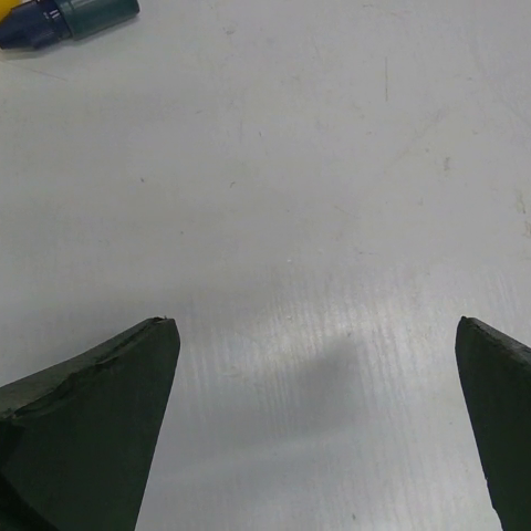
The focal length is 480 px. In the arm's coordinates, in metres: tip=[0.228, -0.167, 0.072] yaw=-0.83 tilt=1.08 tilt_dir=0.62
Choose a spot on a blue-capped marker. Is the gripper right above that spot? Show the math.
Blue-capped marker: at (41, 22)
Where the gripper would land: (286, 338)
Error right in the picture ≈ -0.105 m
Error up in the picture ≈ 0.125 m
Picture right, in the arm's axes = (cos(yaw), sin(yaw)) = (cos(-0.83), sin(-0.83)) = (0.675, -0.738)
Picture up, in the arm's axes = (-sin(yaw), cos(yaw)) = (0.738, 0.675)
Move = error right * picture right + error up * picture up = -0.105 * (0.675, -0.738) + 0.125 * (0.738, 0.675) = (0.021, 0.162) m
New position = tip + move = (0.228, -0.167) + (0.021, 0.162) = (0.249, -0.005) m
Distance to move = sqrt(0.021^2 + 0.162^2) = 0.163 m
Lined up (within 0.02 m)? 0.163 >= 0.02, so no
